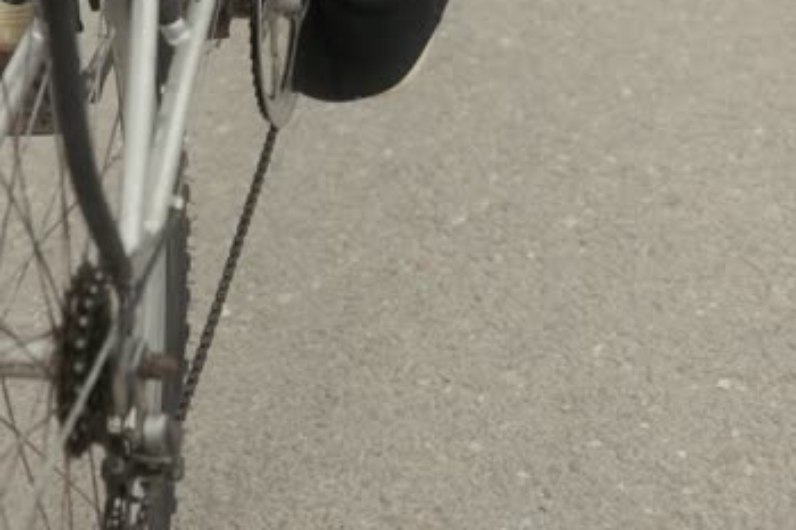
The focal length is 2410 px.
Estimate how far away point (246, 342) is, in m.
1.737
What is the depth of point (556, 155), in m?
1.923
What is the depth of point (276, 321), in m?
1.752
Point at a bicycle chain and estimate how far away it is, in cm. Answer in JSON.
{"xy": [228, 274], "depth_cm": 162.0}
